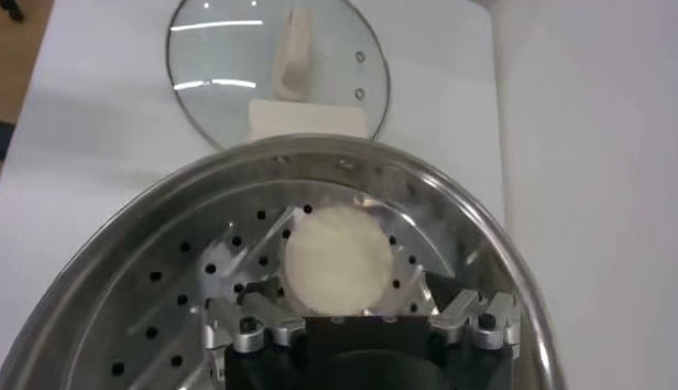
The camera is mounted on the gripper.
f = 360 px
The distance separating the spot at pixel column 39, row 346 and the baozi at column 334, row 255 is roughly 16.7 cm.
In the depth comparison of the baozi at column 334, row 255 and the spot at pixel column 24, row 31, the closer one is the baozi at column 334, row 255.
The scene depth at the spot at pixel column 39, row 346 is 15.0 cm.
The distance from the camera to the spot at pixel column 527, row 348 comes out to 23.4 cm.
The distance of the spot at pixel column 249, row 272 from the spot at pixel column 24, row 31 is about 131.1 cm.
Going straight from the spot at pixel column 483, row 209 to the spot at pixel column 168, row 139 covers 32.9 cm.
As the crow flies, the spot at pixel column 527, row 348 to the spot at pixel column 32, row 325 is 26.8 cm.
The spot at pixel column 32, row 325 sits 14.7 cm from the camera.
